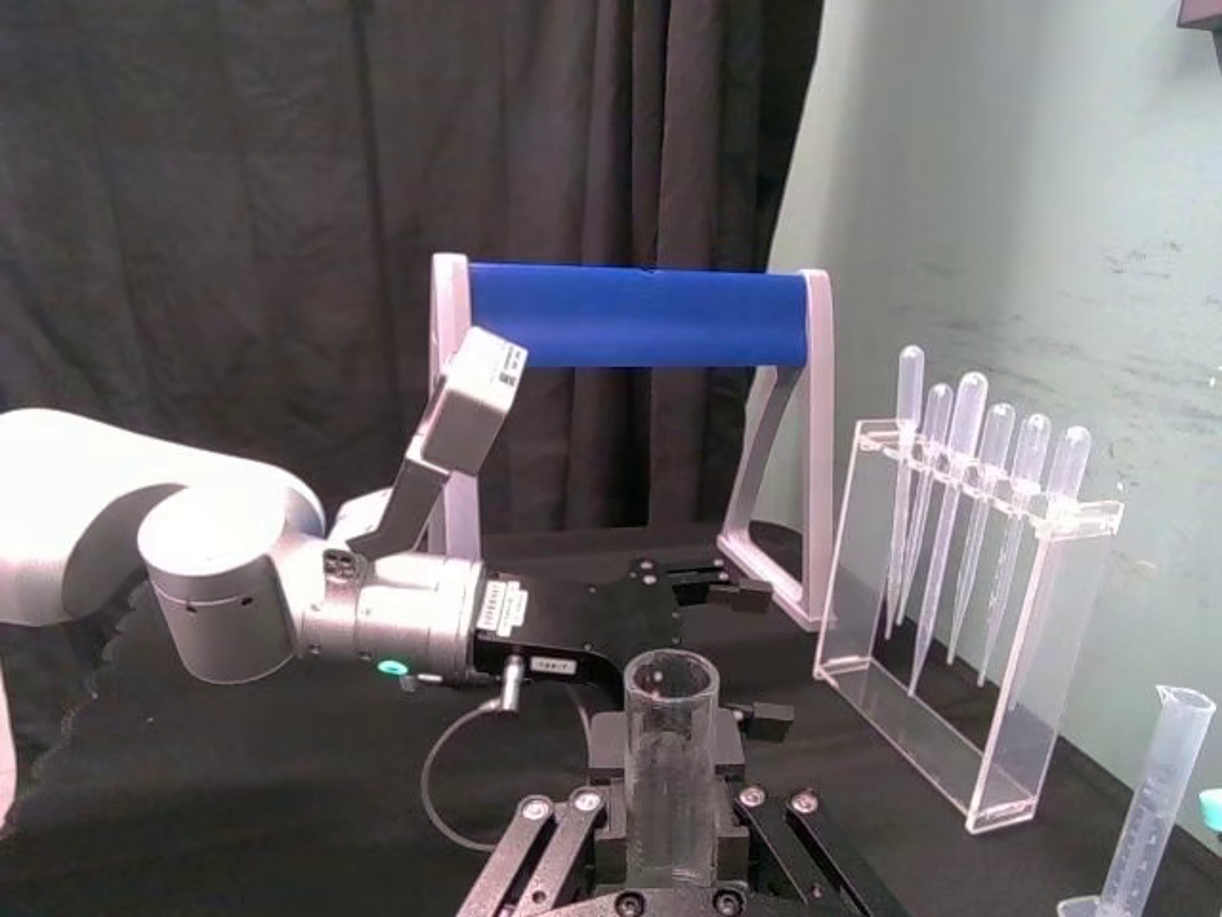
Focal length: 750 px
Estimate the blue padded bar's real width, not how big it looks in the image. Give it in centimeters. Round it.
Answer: 7 cm
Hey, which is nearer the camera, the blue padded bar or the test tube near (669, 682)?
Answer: the test tube
